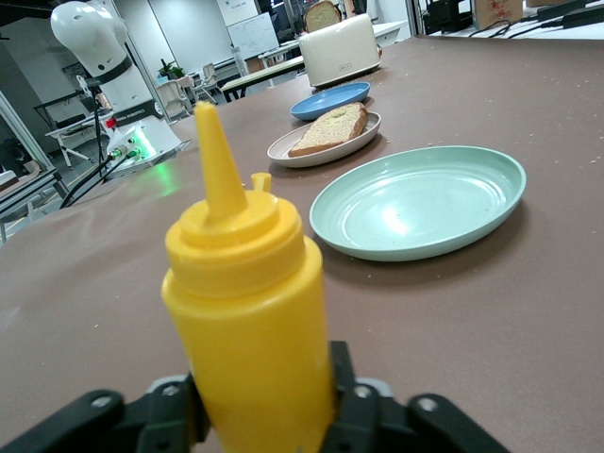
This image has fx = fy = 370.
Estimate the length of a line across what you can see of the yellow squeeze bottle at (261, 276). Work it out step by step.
Actual size ≈ 4.5 cm
Opposite edges: (162, 287), (321, 271)
Size in pixels = √((321 − 162)² + (287 − 271)²) = 160 px
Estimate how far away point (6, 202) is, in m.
1.54
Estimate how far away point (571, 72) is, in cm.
57.2
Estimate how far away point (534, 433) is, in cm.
16.7
